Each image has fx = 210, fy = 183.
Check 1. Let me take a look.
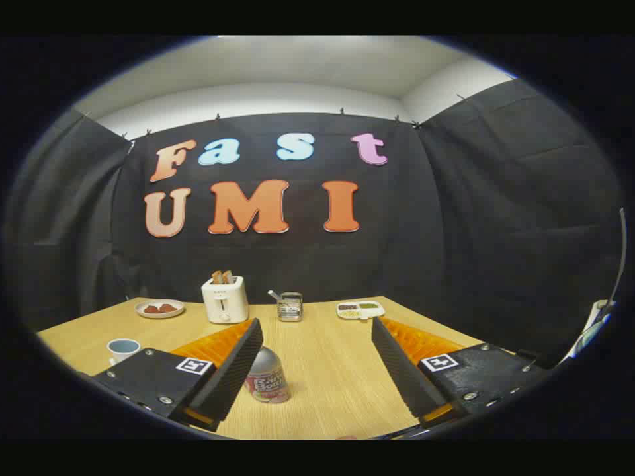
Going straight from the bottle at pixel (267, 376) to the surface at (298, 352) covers 27 cm.
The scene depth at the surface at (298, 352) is 48 cm.
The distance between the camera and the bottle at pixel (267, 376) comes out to 24 cm.
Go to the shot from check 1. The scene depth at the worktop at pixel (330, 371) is 38 cm.
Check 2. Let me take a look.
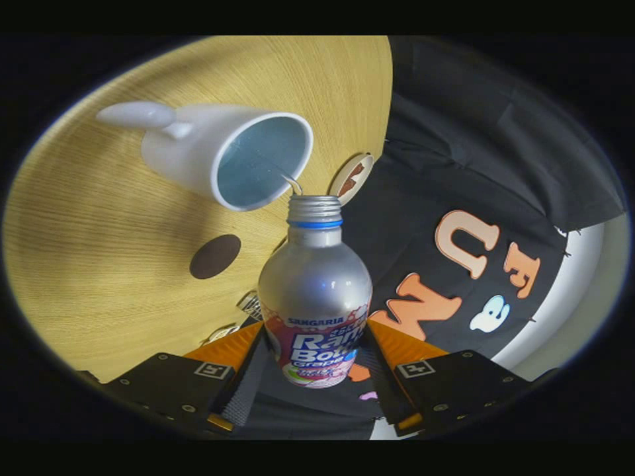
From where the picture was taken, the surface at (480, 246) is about 70 cm away.
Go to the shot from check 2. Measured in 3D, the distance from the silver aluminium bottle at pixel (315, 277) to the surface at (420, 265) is 76 cm.
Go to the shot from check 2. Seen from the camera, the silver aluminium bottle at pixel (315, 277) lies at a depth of 10 cm.
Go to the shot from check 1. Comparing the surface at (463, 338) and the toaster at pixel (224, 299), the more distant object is the toaster at pixel (224, 299).
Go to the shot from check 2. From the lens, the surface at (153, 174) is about 14 cm away.
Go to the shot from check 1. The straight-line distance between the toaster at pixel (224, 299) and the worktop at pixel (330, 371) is 42 cm.
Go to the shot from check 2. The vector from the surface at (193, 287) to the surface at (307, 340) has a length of 27 cm.
